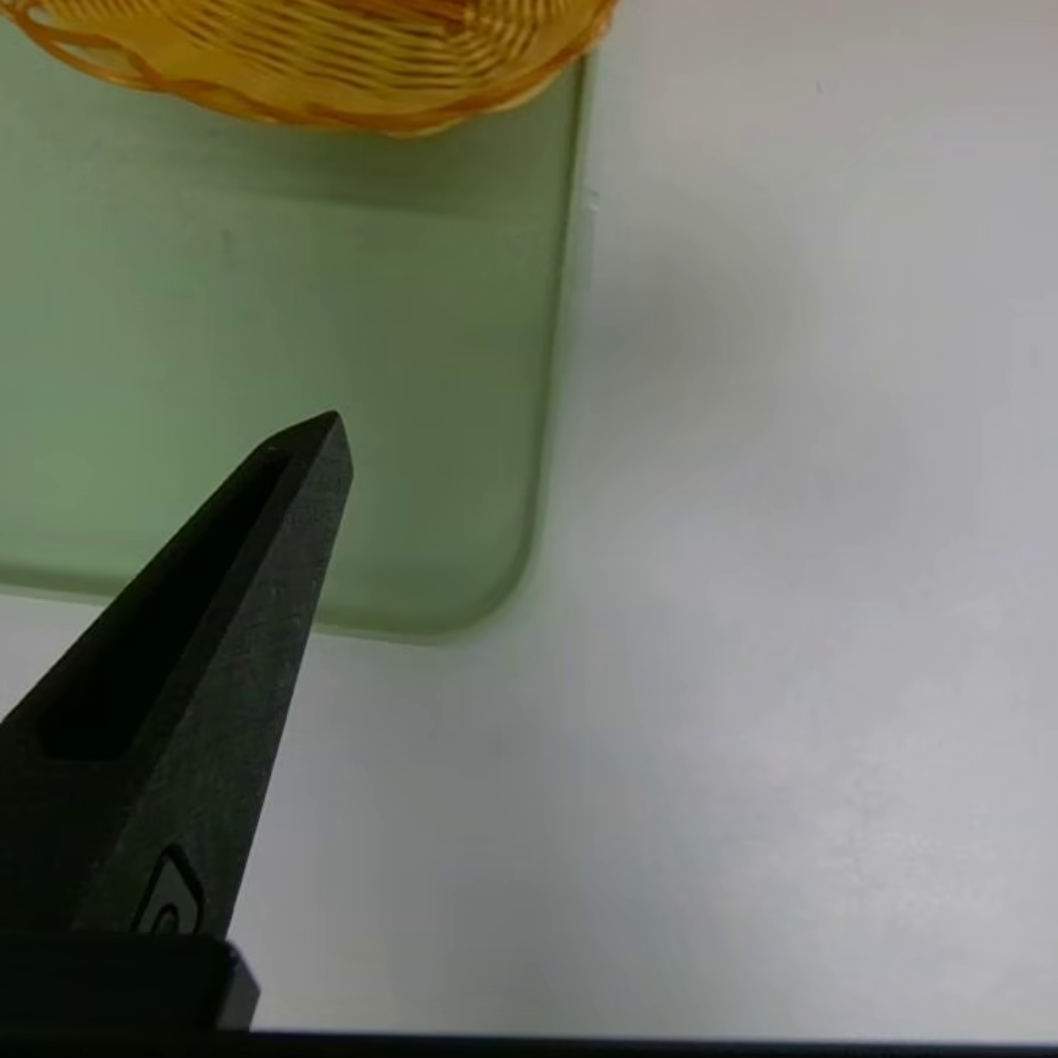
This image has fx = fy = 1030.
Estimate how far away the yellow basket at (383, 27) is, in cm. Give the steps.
Actual size ≈ 15.4 cm
Edges: (22, 29), (606, 29)
Apparent size = 606 − 22 = 584 px
Distance from the camera = focal length × actual size ÷ apparent size = 1030 × 15.4 ÷ 584 = 27.2 cm
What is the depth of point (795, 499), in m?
0.310
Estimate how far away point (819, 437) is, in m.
0.310
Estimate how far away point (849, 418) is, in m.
0.310
